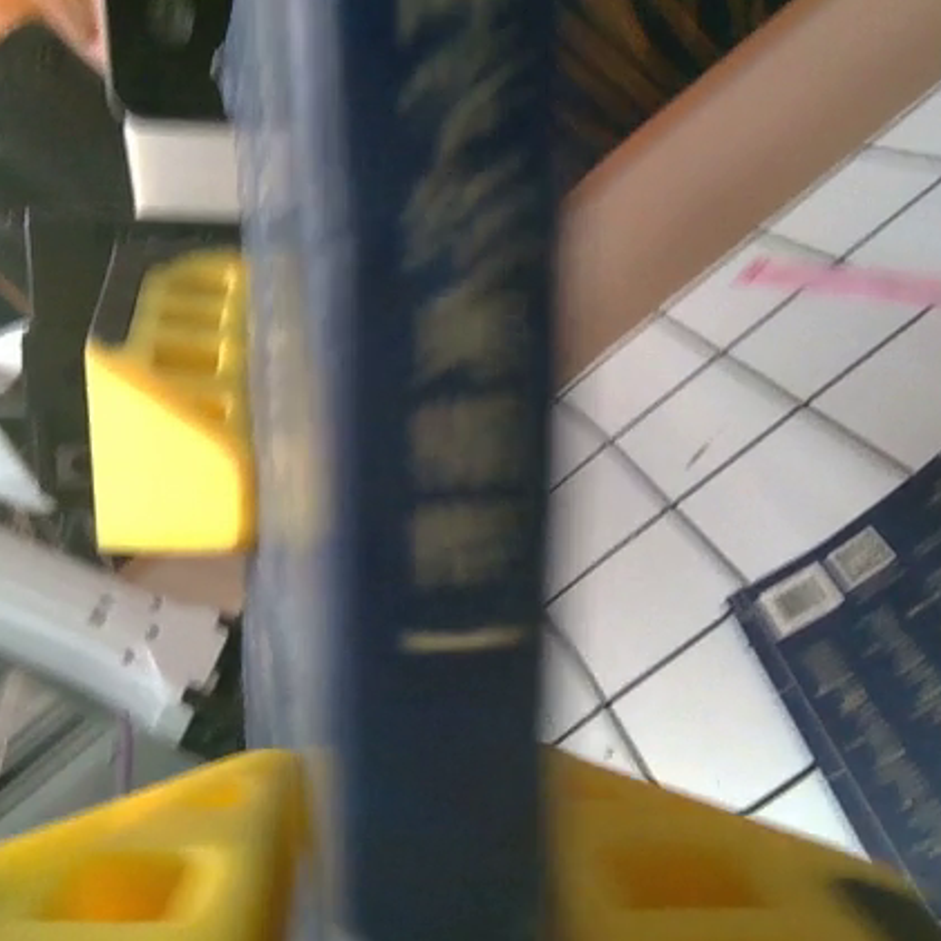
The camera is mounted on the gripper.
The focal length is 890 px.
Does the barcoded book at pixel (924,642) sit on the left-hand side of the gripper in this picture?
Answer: no
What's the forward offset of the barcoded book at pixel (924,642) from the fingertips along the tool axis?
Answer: The barcoded book at pixel (924,642) is 24.2 cm ahead.
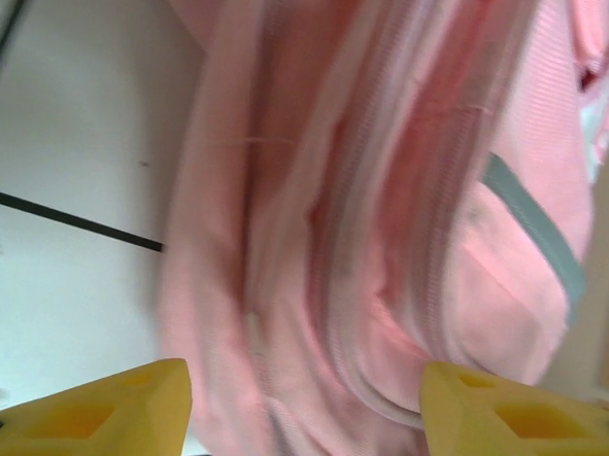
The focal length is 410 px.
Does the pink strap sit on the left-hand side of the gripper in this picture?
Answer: yes
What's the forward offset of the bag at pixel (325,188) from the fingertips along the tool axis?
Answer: The bag is 4.8 cm ahead.
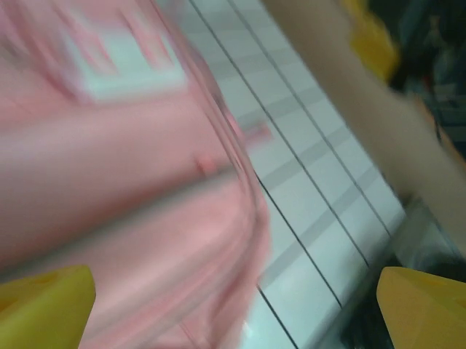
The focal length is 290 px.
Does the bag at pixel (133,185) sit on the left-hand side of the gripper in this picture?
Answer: yes
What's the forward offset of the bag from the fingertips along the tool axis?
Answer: The bag is 12.9 cm ahead.
